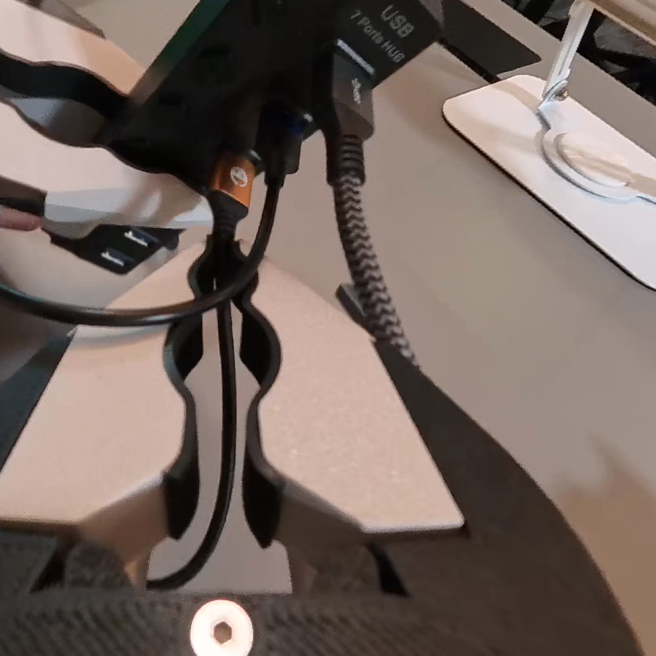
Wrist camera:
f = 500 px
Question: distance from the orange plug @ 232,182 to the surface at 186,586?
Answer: A straight line from the orange plug @ 232,182 to the surface at 186,586 would be 15.5 centimeters long.

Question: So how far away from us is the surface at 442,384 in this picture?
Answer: Along the camera's viewing axis, the surface at 442,384 is 29.6 centimeters out.

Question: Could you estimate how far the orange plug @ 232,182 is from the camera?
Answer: Judging by eye, the orange plug @ 232,182 is 15.2 centimeters from the camera.

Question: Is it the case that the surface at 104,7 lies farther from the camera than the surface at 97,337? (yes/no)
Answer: Yes.

